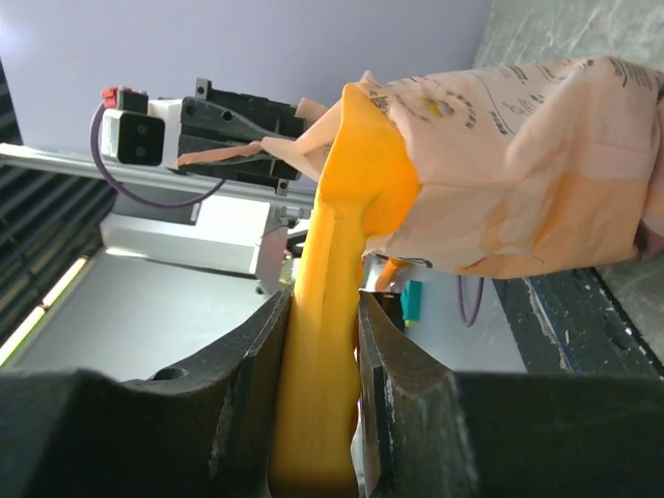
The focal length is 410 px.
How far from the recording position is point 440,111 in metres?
0.207

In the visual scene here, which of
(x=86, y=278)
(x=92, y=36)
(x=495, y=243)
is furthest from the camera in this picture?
(x=86, y=278)

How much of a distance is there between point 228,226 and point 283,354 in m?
3.456

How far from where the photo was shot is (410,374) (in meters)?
0.074

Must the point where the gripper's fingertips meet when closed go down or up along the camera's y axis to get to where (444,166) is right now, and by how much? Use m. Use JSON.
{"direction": "up", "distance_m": 0.057}

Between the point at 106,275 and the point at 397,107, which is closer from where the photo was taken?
the point at 397,107

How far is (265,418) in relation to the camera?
3.49 inches

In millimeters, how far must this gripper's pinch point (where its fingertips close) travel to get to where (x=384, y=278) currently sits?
857

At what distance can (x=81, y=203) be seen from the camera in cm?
334.6

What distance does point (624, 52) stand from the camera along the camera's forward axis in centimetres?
32.0

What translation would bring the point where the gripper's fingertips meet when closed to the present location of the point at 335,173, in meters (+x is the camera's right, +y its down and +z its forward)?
(0.004, -0.049, 0.022)

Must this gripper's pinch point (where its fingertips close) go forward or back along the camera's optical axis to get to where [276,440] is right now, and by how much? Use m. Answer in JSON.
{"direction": "back", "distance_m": 0.052}

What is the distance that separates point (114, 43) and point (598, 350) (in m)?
0.855

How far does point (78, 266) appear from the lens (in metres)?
3.369

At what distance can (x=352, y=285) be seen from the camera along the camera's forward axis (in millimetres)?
138

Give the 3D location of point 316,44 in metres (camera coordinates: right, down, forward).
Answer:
(-0.040, -0.361, 0.721)

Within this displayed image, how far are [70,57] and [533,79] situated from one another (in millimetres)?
833

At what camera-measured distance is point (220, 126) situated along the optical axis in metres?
0.314

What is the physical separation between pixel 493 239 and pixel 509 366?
0.241 m

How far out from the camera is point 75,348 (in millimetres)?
2854

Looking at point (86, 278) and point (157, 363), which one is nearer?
point (157, 363)

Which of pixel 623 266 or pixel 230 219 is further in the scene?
pixel 230 219

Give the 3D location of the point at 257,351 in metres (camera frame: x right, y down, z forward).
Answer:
(-0.018, 0.022, 0.087)

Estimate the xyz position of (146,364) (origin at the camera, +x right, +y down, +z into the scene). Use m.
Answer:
(-1.354, 0.827, 2.844)

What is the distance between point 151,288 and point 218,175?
337.8 centimetres

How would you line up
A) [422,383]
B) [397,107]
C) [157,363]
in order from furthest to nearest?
[157,363] > [397,107] > [422,383]

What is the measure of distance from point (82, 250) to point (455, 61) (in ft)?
11.731
